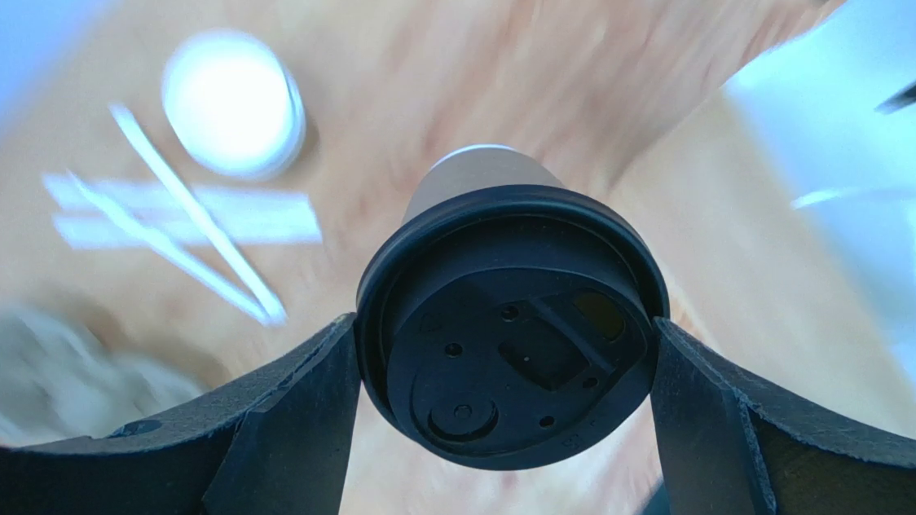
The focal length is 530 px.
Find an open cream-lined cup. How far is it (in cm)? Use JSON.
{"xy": [235, 102], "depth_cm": 41.1}
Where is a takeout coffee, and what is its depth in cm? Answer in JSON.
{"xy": [511, 376], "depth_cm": 13.5}
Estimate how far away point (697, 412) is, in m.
0.10
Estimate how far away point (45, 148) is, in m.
0.53
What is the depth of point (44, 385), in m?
0.48
